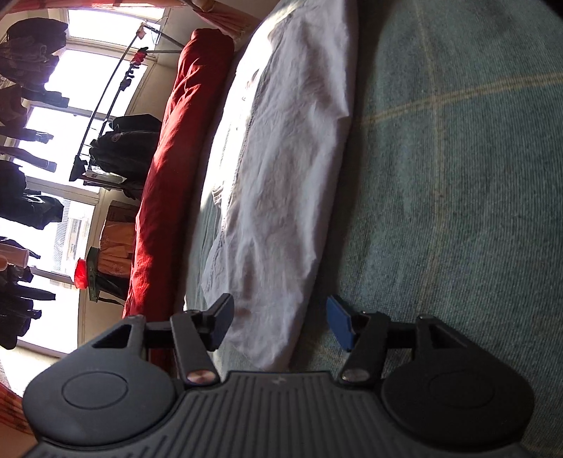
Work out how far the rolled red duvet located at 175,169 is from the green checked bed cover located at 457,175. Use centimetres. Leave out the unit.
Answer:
65.5
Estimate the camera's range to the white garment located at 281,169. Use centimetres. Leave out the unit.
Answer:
22.6
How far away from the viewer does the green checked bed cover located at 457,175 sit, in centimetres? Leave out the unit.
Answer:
9.7
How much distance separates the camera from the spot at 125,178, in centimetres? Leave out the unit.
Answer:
167.2
